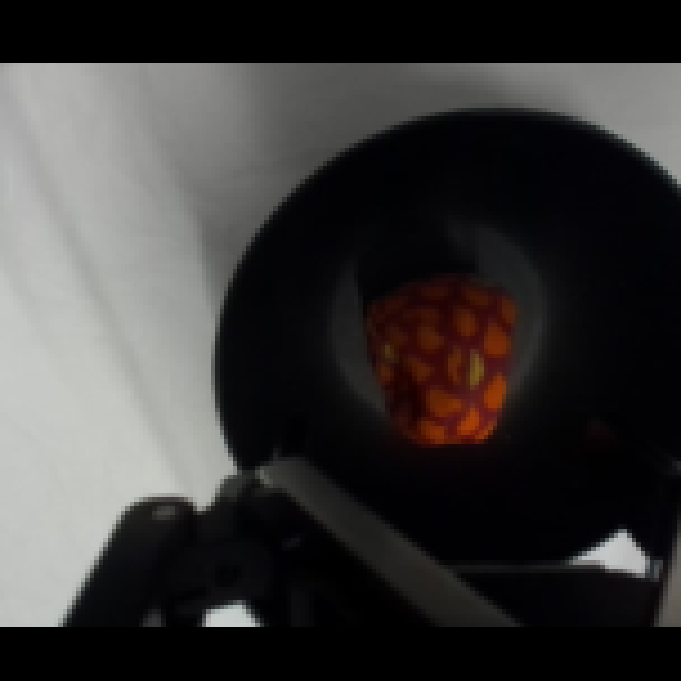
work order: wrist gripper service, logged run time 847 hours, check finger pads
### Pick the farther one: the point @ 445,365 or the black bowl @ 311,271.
the black bowl

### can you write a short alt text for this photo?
a robot gripper hovers near a round dark dish with a small patterned object in it, all on a pale cloth.

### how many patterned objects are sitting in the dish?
there's just one.

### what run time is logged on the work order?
the logged run time is 847 hours.

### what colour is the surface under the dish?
it's a whitish grey.

